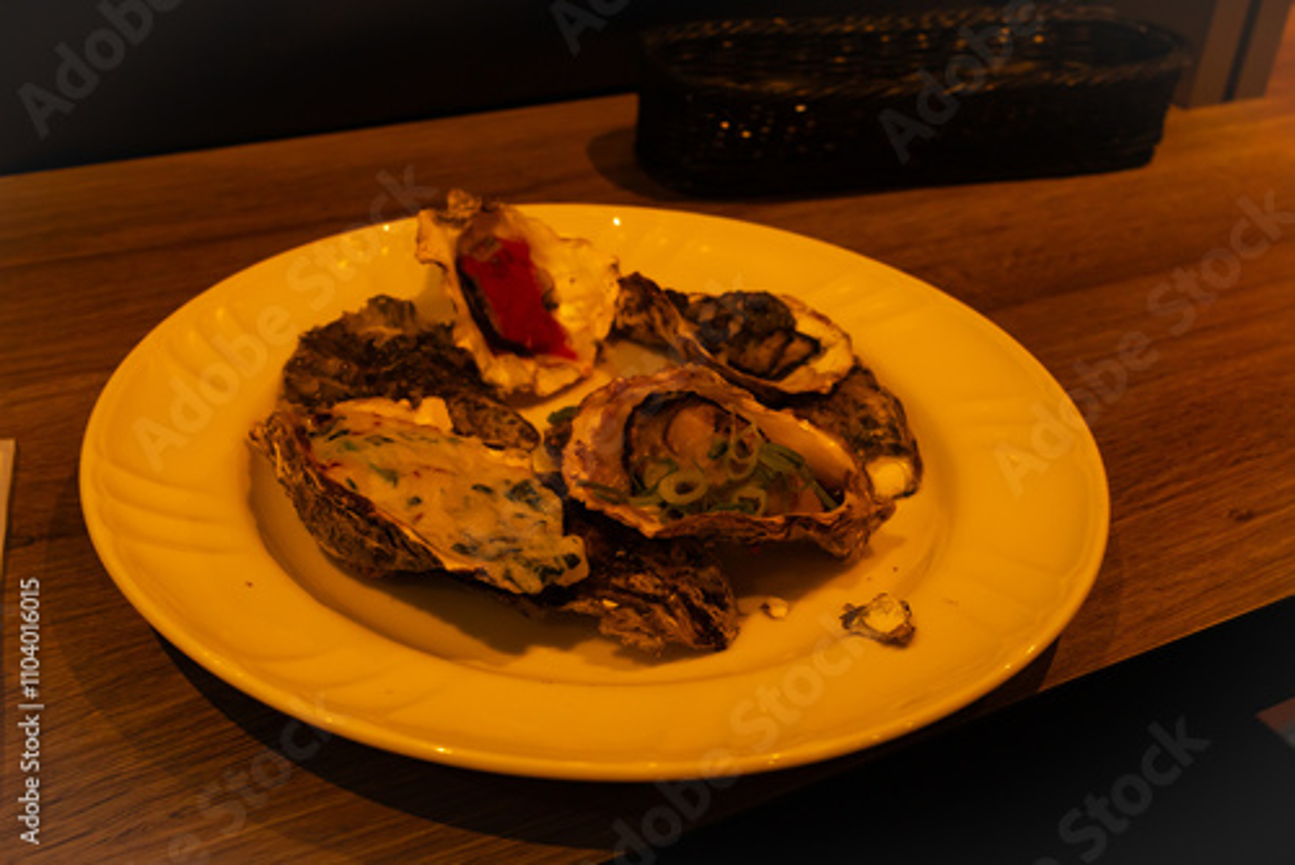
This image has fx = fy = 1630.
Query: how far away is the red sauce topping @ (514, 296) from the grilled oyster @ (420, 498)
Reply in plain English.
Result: Somewhere around 113 mm.
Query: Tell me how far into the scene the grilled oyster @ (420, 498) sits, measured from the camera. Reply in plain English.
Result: The camera is 419 mm from the grilled oyster @ (420, 498).
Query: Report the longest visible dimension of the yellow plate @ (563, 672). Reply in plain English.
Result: That's around 253 mm.
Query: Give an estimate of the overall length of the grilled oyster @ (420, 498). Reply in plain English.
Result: Looks like 91 mm.
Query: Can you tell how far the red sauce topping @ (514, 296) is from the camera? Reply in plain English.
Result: Close to 514 mm.
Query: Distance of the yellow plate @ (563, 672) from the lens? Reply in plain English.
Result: Looks like 396 mm.
